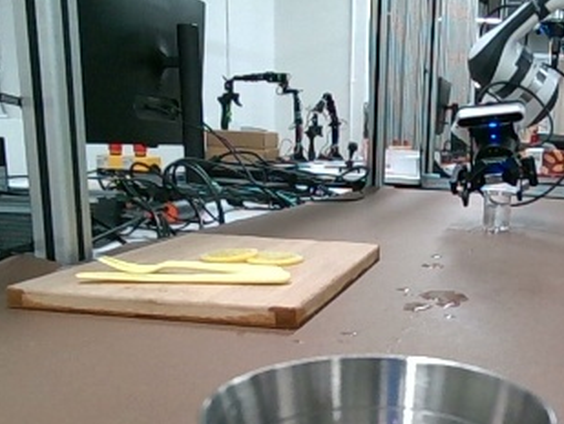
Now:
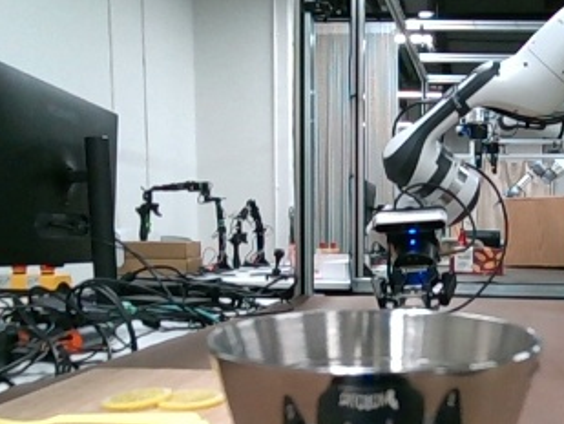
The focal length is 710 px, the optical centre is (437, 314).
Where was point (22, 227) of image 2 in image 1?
[123, 108]
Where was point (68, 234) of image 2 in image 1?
[162, 117]
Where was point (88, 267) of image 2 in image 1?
[179, 149]
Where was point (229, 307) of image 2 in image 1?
[304, 193]
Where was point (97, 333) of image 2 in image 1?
[190, 206]
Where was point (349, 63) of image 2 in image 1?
out of view
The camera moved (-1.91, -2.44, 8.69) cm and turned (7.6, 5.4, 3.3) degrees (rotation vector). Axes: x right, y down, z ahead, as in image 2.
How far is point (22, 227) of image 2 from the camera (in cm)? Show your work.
In image 1: (123, 108)
Lens distortion: small
Corrected for the turn = (123, 108) rotated by (-7.6, -5.4, -3.3) degrees = (40, 220)
Disparity in x = 40 - 22 = 18 px
Pixels from centre = 40 - 437 = -397 px
Depth = (focal length · move right - pixels from centre · move ahead) / disparity = (710 · (-1.91) - (-397) · 8.69) / 18 = (-1356.1 - (-3449.93)) / 18 = 2093.83 / 18 = 116.3 cm
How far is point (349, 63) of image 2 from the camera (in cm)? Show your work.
In image 1: out of view, so can't triangulate
Depth by eye ≈ 237.5 cm
